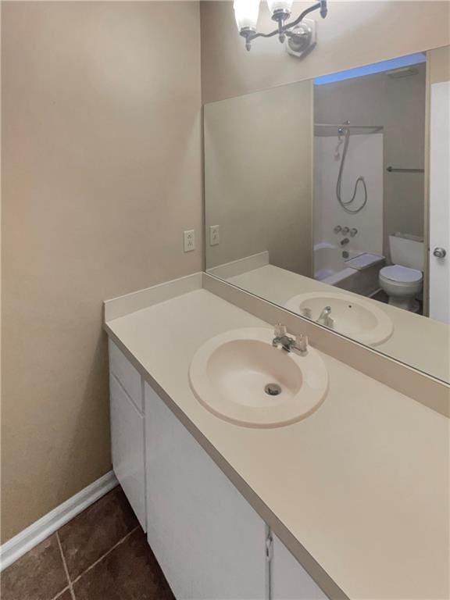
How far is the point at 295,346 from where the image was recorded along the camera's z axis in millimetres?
1148

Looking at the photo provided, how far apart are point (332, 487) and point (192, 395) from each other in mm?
434

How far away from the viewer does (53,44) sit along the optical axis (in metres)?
1.12

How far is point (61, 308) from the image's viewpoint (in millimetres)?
1306

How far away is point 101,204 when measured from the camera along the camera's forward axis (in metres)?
1.33

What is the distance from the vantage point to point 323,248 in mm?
1273

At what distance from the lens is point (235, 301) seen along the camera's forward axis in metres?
1.59

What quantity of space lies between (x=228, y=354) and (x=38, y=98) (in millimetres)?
1071

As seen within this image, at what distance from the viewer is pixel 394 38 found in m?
0.93

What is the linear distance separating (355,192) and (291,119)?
41cm

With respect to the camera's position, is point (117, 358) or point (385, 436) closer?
point (385, 436)

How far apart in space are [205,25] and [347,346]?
150cm

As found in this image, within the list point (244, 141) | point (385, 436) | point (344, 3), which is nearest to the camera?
point (385, 436)

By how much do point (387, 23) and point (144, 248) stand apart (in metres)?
1.13

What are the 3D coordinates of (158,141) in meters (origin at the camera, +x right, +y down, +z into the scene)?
(-0.28, -0.68, 1.45)

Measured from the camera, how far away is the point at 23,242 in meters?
1.16

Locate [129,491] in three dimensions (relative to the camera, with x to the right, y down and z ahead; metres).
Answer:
(-0.40, 0.80, 1.42)

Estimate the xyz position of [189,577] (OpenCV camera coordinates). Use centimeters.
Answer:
(-11, 83, 101)

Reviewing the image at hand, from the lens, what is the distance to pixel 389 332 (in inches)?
42.5

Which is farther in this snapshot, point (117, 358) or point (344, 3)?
point (117, 358)

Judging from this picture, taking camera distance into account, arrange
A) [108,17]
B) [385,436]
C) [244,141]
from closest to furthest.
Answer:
1. [385,436]
2. [108,17]
3. [244,141]

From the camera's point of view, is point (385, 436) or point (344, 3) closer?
point (385, 436)

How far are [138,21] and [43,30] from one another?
0.39 m
